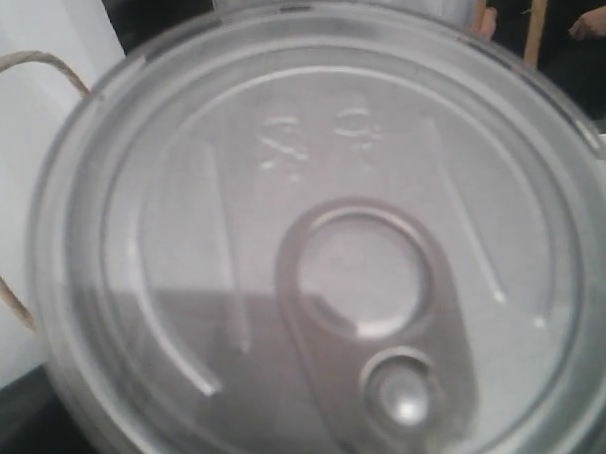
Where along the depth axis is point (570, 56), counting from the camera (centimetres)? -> Approximately 121.3 cm.
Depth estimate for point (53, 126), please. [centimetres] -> I'd estimate 59.7 cm.
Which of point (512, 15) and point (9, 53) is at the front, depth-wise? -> It's point (9, 53).
